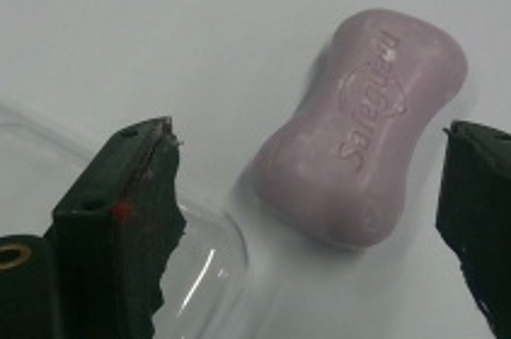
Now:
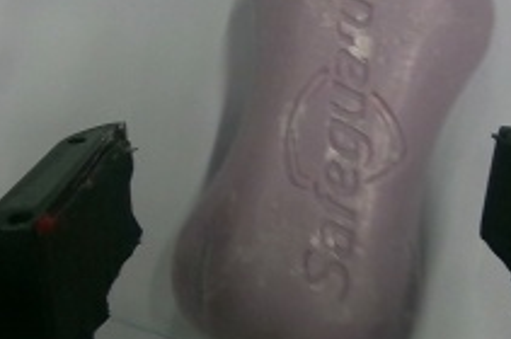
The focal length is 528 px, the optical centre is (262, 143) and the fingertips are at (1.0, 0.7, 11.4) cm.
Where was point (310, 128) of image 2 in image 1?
[356, 87]
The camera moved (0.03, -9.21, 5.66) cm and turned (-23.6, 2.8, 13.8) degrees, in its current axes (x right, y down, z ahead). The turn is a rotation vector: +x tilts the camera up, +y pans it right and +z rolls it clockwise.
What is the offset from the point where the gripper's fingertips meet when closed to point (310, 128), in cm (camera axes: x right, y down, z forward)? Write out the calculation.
Same point in image 1: (356, 87)
Lens distortion: small
Without the rotation = (356, 87) rotated by (23.6, -2.8, -13.8) degrees = (294, -176)
Parallax in y = -176 - 128 = -304 px
Pixels from centre = -176 - 143 = -319 px
Depth = (focal length * move down - pixels from centre * move ahead) / parallax = (528 * (-9.21) - (-319) * 5.66) / (-304) = (-4862.88 - (-1805.54)) / (-304) = -3057.34 / (-304) = 10.1 cm
Right of the camera = (x - centre x) * depth / focal length = (310 - 262) * 10.1 / 528 = 0.9 cm
Down from the camera = (y - centre y) * depth / focal length = (128 - 143) * 10.1 / 528 = -0.3 cm
From the fingertips = (right, down, depth) - fingertips = (0.9, -0.3, 10.1) - (1.0, 0.7, 11.4) = (-0.1, -1.0, -1.3) cm
If I closed now, would that point be between the fingertips? maybe
